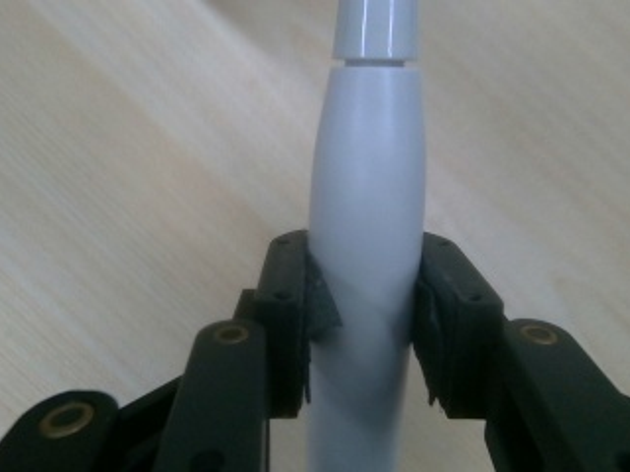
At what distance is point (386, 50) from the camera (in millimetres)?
77

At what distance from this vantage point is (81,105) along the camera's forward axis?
17.9 centimetres

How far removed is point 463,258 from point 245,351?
0.050m

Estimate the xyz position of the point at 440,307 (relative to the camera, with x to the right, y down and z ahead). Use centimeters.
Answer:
(2.4, 1.4, 8.3)

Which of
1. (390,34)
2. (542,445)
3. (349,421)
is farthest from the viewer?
(349,421)

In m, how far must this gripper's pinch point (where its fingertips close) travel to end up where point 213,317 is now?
0.087

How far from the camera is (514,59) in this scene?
0.603 feet

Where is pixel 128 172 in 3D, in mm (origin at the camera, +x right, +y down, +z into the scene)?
(-78, -27, 179)

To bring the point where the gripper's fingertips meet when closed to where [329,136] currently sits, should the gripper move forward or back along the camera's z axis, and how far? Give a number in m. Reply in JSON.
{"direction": "back", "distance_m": 0.028}

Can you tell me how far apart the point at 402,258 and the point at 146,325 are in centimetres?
13.0

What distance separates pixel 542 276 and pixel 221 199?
0.140 metres

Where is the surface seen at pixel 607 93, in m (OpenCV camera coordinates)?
(0.128, -0.062, 0.184)

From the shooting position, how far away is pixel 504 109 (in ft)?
0.601

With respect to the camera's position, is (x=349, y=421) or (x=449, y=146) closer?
(x=349, y=421)

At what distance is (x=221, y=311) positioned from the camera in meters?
0.178

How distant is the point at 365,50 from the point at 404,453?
0.160 m

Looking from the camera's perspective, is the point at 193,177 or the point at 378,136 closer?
the point at 378,136

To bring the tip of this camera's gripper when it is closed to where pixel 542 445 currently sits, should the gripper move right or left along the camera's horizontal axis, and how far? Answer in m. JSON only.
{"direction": "right", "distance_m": 0.020}

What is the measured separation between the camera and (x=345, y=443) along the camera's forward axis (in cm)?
10.2

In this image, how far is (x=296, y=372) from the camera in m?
0.075

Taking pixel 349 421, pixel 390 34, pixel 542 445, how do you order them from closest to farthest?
pixel 542 445 < pixel 390 34 < pixel 349 421

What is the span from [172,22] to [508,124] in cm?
15.1

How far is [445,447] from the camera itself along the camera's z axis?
0.177 m

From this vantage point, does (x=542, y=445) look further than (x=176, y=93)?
No

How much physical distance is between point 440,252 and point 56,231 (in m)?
0.159

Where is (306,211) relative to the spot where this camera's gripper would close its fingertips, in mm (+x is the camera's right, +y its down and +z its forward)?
(-13, -19, 68)

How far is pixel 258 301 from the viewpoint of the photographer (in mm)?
74
